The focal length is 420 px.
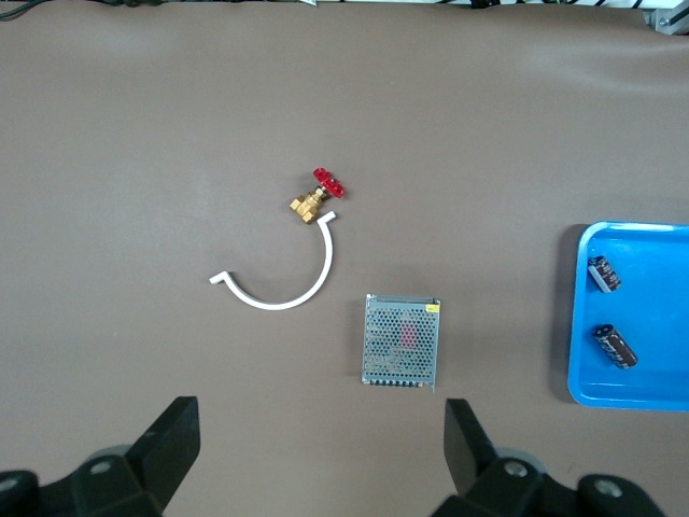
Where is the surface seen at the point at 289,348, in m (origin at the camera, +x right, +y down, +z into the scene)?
(-0.086, 0.124, 0.609)

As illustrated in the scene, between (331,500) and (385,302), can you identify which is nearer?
(385,302)

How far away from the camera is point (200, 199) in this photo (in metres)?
0.601

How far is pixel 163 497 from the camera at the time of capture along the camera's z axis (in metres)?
0.123

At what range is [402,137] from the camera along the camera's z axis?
1.971ft

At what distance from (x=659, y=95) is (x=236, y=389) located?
751 millimetres

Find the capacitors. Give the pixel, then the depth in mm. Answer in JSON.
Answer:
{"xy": [604, 273], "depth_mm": 579}

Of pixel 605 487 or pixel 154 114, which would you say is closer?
pixel 605 487

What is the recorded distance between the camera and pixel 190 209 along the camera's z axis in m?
0.601

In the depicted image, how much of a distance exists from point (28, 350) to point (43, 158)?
0.281 m

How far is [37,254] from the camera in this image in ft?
1.975

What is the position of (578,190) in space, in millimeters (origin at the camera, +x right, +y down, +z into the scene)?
(337, -107, 605)

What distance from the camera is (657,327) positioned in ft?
2.003

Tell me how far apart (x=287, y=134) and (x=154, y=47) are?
0.228 metres

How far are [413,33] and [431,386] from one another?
0.511 metres

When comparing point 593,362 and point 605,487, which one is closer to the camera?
point 605,487

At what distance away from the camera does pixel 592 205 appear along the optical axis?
606 millimetres

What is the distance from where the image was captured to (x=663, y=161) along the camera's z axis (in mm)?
605
